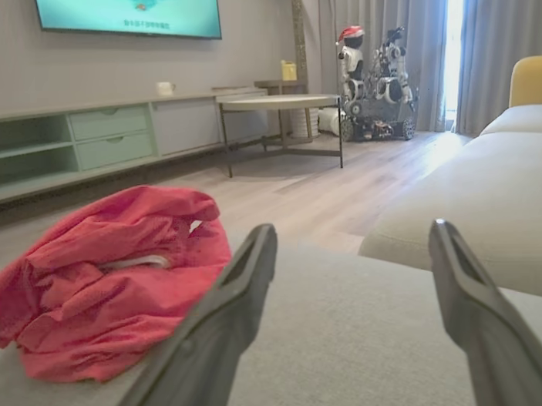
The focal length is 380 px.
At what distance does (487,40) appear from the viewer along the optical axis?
3.09 metres

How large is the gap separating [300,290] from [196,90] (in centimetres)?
283.4

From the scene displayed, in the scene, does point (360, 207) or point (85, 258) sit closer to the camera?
point (85, 258)

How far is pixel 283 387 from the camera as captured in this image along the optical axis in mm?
289

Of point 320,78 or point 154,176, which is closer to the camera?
point 154,176

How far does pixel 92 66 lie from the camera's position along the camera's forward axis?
242.1 cm

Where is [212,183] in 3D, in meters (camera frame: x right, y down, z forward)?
(-0.341, -0.116, 2.404)

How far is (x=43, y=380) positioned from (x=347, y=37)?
384.5cm

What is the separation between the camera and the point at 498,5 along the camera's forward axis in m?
2.97

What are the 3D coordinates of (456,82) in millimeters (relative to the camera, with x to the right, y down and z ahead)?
(1770, -1174, 3392)

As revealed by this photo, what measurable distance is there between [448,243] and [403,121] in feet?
11.44

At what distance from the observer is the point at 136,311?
0.36 m

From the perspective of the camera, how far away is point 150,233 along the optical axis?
406 millimetres

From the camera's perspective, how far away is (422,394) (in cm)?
25.6

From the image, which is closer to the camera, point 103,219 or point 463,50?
point 103,219

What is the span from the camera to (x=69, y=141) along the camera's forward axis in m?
2.10

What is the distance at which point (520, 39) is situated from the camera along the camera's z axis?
9.603ft

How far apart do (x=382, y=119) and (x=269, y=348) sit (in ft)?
11.00

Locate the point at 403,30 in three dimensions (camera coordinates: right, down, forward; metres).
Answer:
(1.207, -1.598, 3.333)

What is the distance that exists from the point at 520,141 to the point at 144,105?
1.99 meters

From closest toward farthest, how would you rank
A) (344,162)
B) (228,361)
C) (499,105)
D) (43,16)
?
(228,361) → (43,16) → (344,162) → (499,105)

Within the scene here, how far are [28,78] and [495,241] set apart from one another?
7.784 ft

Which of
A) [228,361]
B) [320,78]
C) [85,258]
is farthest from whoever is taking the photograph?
[320,78]
